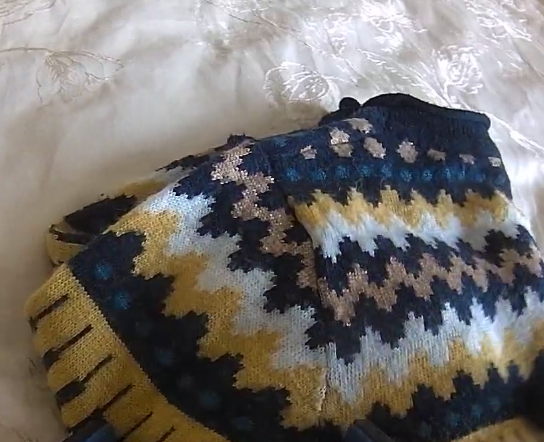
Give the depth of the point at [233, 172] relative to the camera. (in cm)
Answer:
About 18.3 centimetres.
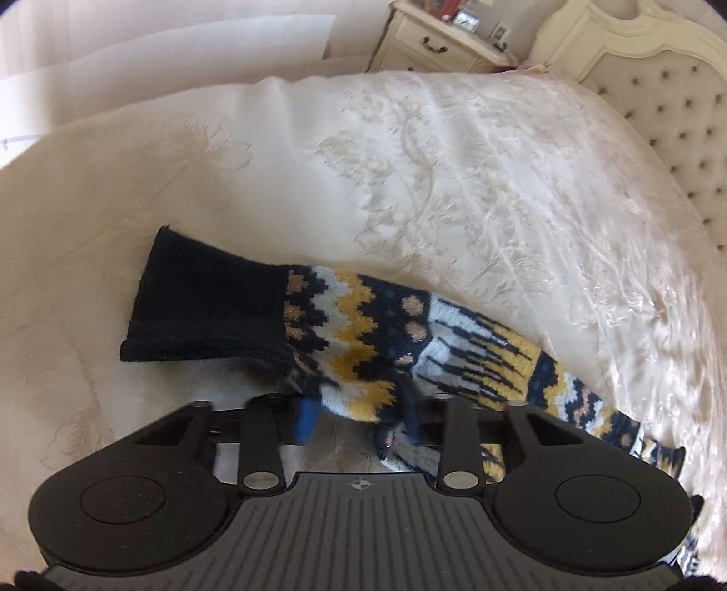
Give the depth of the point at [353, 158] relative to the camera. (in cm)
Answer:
About 22.1 centimetres.
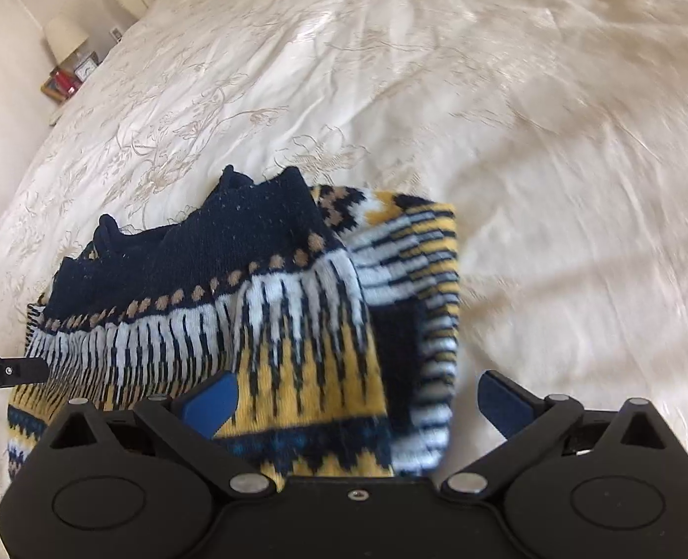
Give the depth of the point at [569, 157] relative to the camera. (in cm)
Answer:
About 17.4 centimetres.
